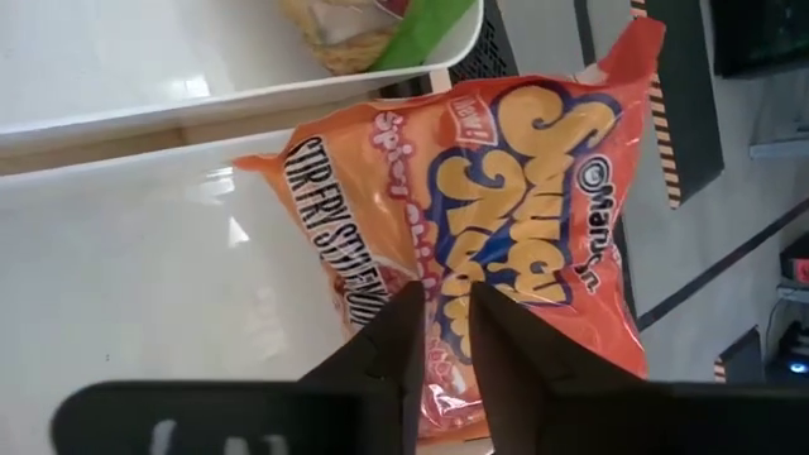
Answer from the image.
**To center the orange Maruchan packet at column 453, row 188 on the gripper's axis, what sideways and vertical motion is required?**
right by 0.002m, up by 0.026m

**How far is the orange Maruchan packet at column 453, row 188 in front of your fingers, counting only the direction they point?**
0.017m

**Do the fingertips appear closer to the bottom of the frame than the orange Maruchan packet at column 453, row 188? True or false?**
true

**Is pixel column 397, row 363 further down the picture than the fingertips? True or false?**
true

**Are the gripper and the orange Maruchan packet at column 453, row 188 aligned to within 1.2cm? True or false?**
false

